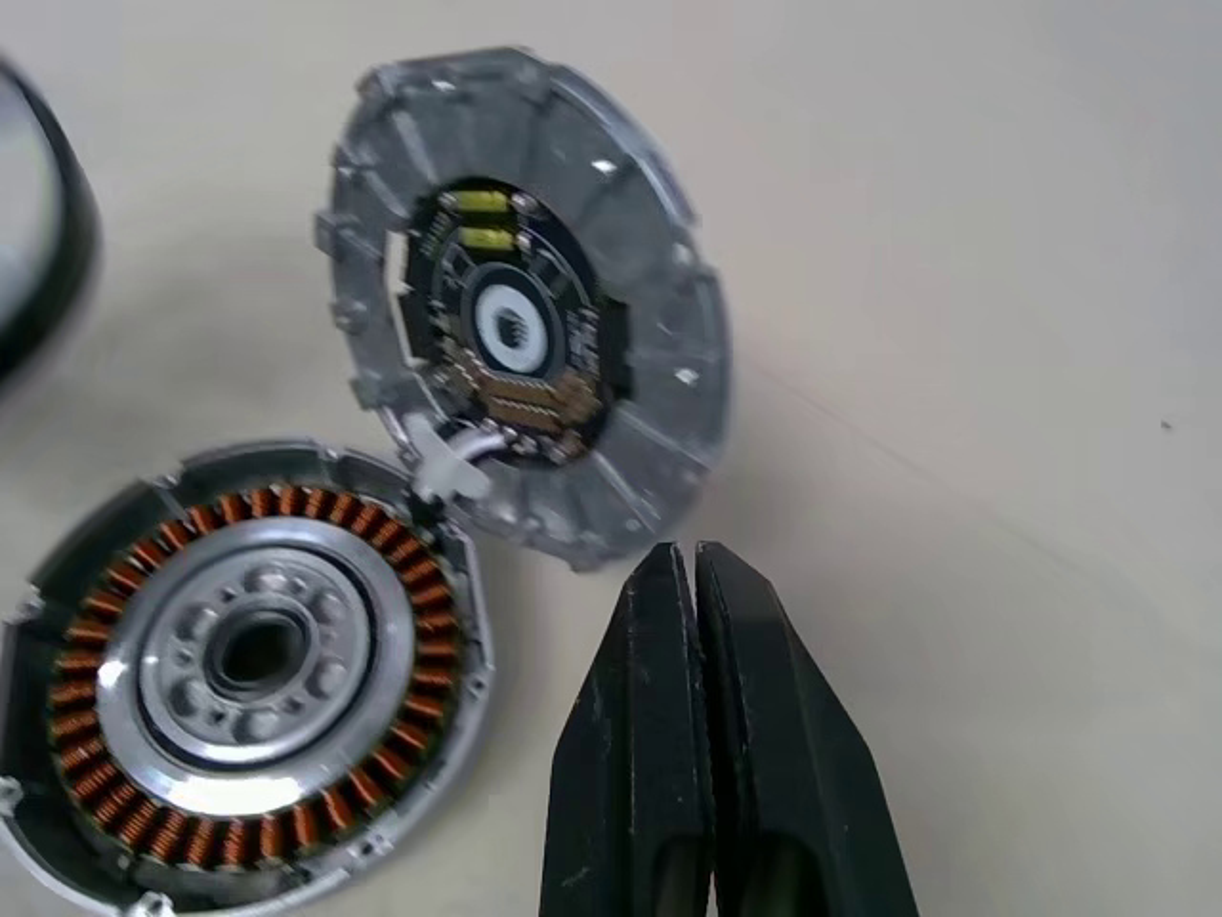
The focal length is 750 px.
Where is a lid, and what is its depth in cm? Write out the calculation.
Location: (527, 306)
Endpoints: (461, 53), (595, 565)
Span in the image = √((595 - 461)² + (565 - 53)²) = 529 px
Real span ≈ 8.0 cm
Distance from the camera = focal length · real span / span in the image = 750 · 8.0 / 529 = 11.3 cm
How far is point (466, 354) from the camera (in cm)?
13.3
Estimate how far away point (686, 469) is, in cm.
10.7
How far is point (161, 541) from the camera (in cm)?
15.1
